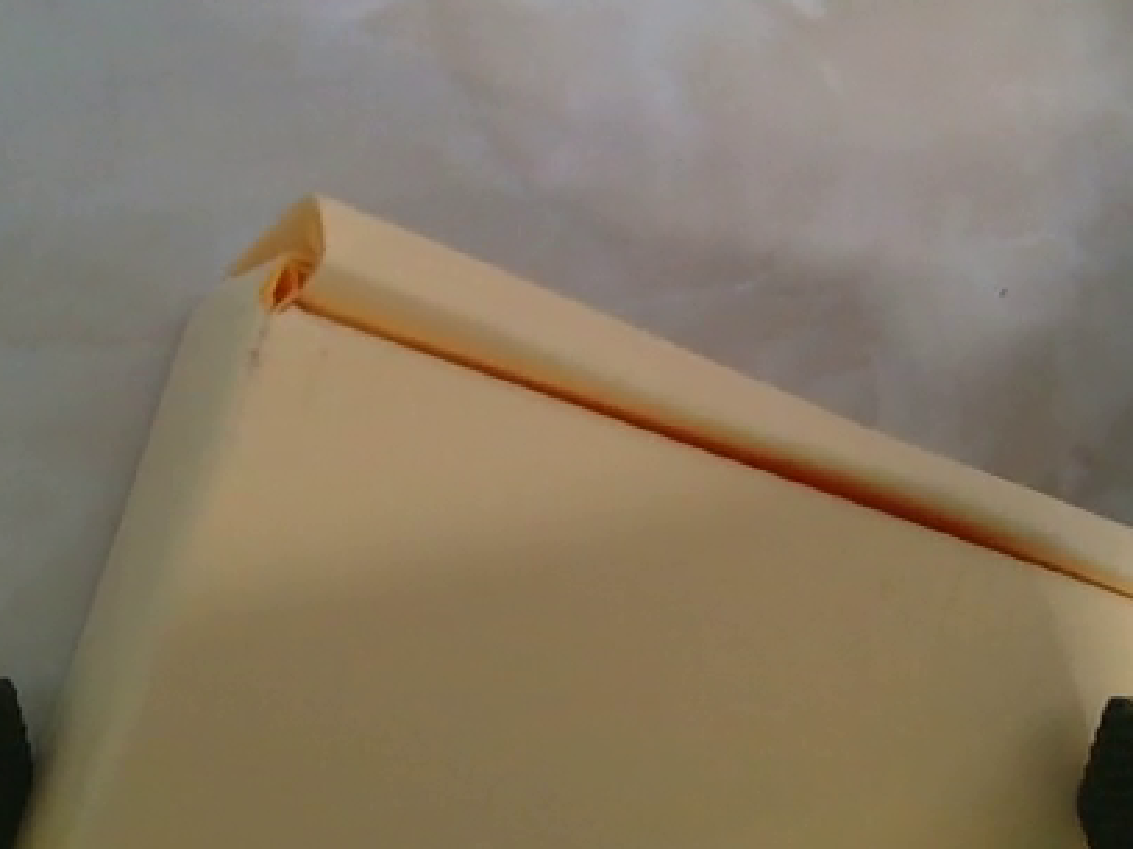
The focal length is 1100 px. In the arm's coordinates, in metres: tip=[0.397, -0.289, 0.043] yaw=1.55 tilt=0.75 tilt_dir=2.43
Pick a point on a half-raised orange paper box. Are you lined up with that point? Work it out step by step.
Half-raised orange paper box: pixel (530, 658)
Going straight down, the gripper lands at: (561, 745)
Offset right in the picture ≈ -0.014 m
Offset up in the picture ≈ 0.012 m
Picture right, in the arm's axes = (cos(yaw), sin(yaw)) = (cos(1.55), sin(1.55)) = (0.021, 1.000)
Picture up, in the arm's axes = (-sin(yaw), cos(yaw)) = (-1.000, 0.021)
Move = offset right * picture right + offset up * picture up = -0.014 * (0.021, 1.000) + 0.012 * (-1.000, 0.021) = (-0.012, -0.014) m
New position = tip + move = (0.397, -0.289) + (-0.012, -0.014) = (0.385, -0.303) m
Length of the move = sqrt((-0.012)^2 + (-0.014)^2) = 0.018 m
Lined up (within 0.02 m)? 0.018 < 0.02, so yes
